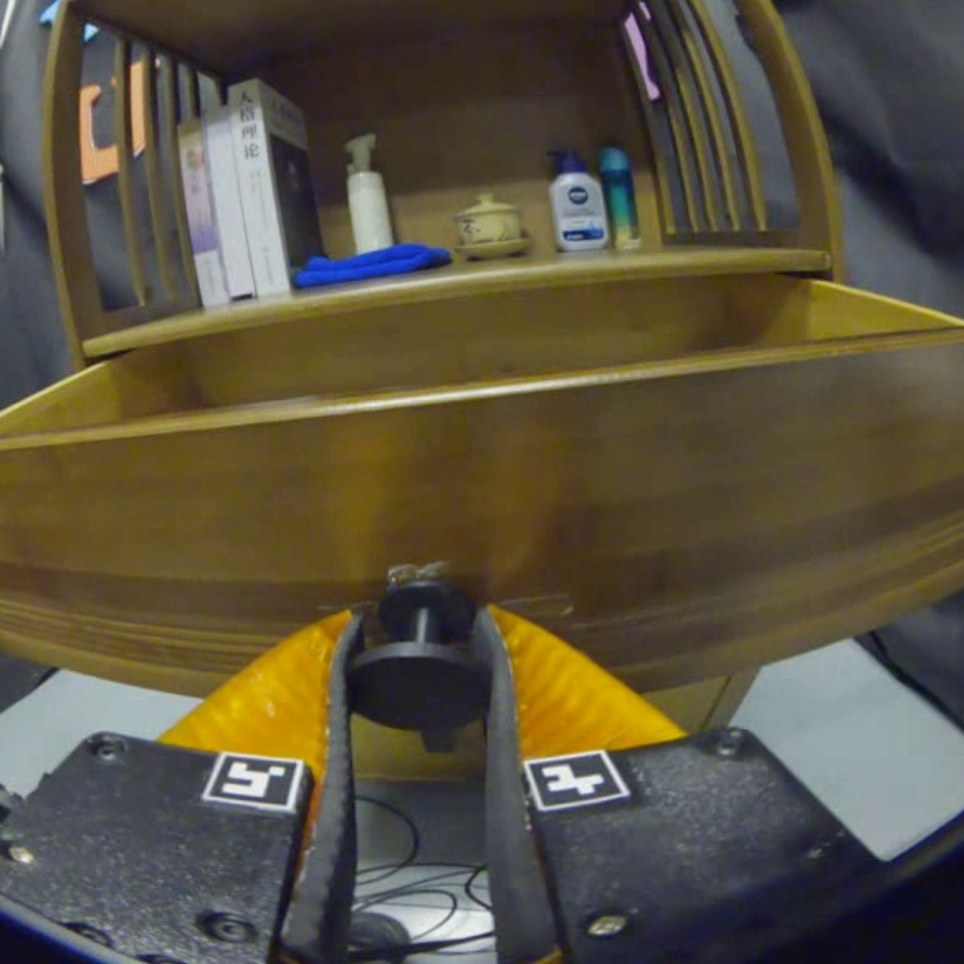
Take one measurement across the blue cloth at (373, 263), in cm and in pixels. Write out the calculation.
True span ≈ 17.2 cm
Edge pixels: (298, 274), (449, 252)
Apparent span = √((449 - 298)² + (274 - 252)²) = 153 px
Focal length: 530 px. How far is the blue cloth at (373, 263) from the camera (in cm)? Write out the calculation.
Depth = focal length · true span / apparent span = 530 · 17.2 / 153 = 59.6 cm
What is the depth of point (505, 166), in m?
0.64
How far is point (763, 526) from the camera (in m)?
0.14
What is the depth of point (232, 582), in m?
0.15
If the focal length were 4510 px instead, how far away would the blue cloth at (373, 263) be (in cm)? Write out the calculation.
Depth = focal length · true span / apparent span = 4510 · 17.2 / 153 = 507.0 cm
